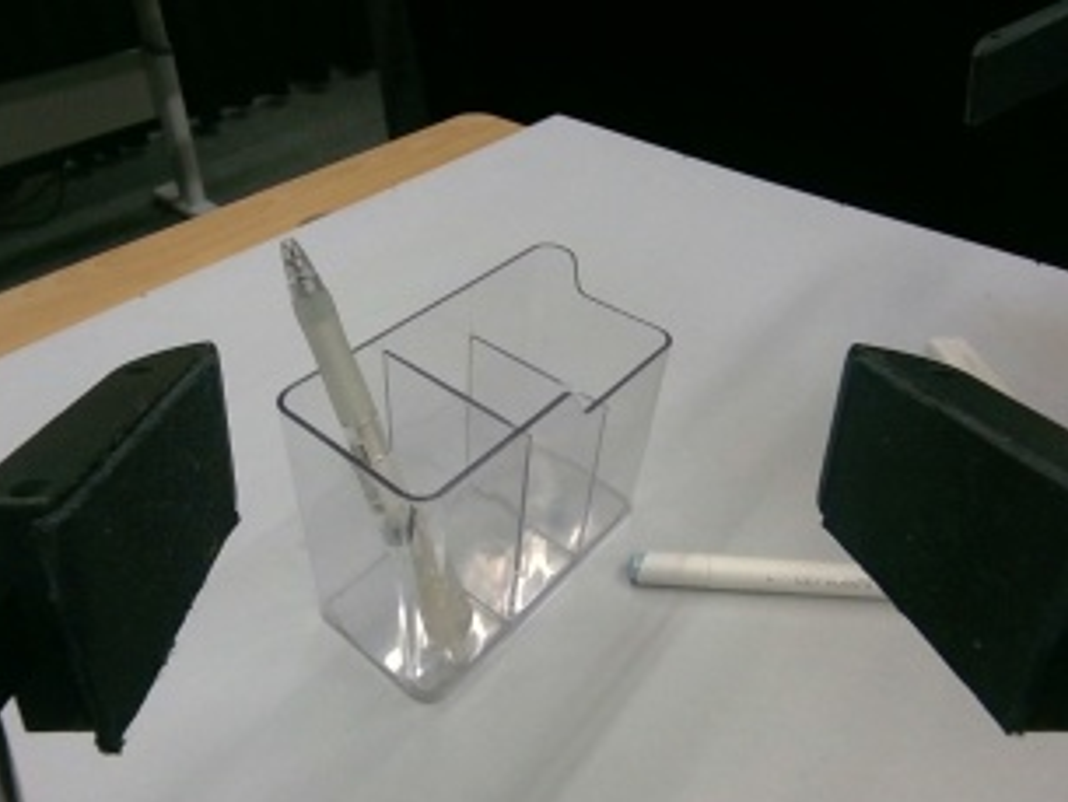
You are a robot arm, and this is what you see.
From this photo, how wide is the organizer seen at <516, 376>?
146 millimeters.
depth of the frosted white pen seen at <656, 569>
287 millimeters.
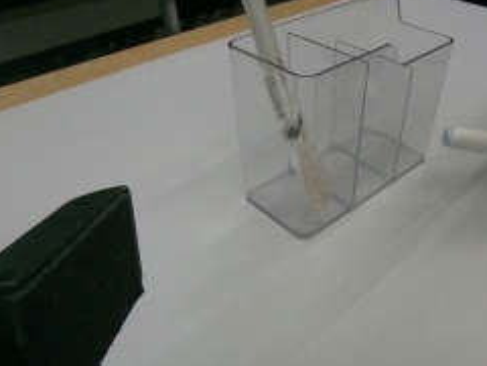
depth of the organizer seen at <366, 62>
214 millimeters.
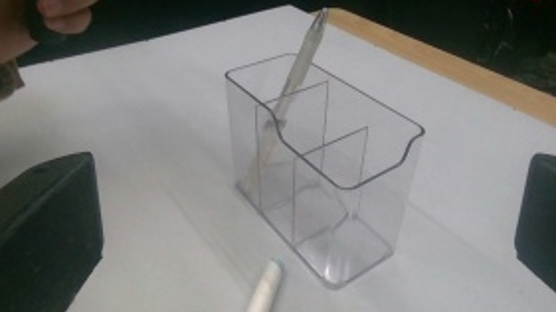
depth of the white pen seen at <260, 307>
251 millimeters.
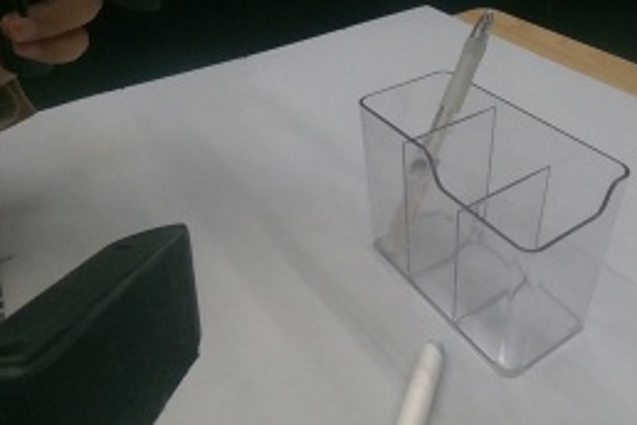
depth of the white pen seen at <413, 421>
237 millimeters.
